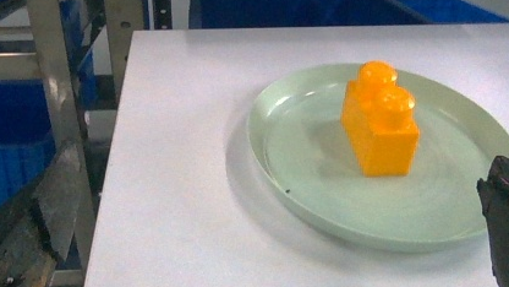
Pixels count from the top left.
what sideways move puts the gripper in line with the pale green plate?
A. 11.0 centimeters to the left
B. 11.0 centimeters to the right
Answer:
B
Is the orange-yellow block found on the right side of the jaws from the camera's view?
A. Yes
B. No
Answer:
A
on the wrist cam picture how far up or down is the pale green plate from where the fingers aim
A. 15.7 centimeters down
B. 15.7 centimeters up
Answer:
A
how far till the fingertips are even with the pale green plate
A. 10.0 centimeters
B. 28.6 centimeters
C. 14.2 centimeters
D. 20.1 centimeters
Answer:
C
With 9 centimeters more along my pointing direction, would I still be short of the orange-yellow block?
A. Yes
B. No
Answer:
A
